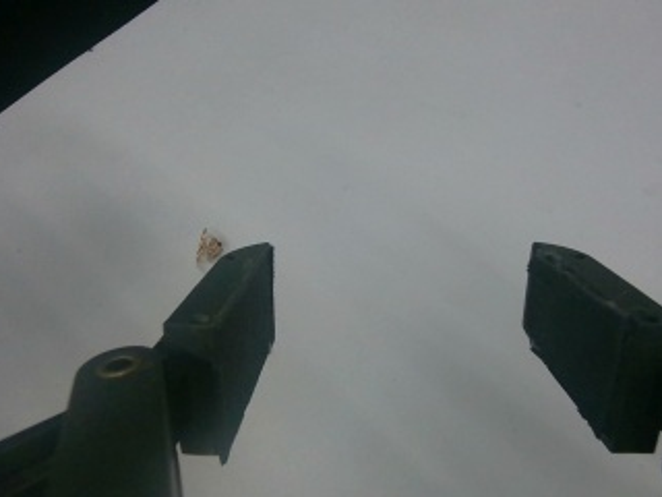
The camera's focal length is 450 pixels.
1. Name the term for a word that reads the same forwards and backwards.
A palindrome
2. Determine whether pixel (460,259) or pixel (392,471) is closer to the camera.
pixel (392,471)
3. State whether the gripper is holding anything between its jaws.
No, there is nothing held between the jaws.
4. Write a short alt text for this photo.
An open dark gripper above a plain pale surface with a small brownish-gold item near its left jaw.
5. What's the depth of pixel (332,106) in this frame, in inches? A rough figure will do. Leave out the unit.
11
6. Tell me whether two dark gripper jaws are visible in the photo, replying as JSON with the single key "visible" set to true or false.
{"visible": true}
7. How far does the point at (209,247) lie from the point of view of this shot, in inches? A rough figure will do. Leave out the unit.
9
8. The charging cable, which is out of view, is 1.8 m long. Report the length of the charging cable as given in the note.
The charging cable is 1.8 m long.
